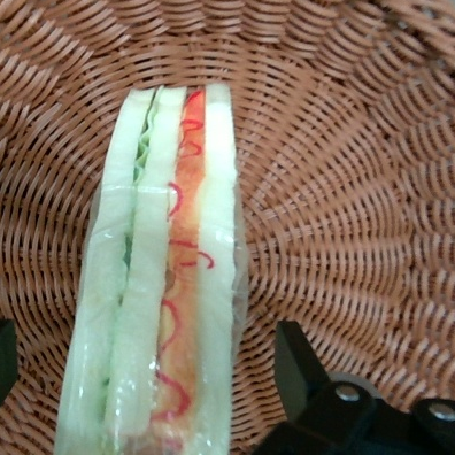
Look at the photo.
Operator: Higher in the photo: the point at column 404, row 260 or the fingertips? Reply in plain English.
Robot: The point at column 404, row 260 is higher in the photo.
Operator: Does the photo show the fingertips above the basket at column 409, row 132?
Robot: No.
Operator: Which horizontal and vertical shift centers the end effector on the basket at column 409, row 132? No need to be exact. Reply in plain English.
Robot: Move the gripper 118 millimetres to the right and 69 millimetres up.
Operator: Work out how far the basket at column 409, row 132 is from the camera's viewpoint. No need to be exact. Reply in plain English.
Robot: The basket at column 409, row 132 sits about 207 millimetres away.
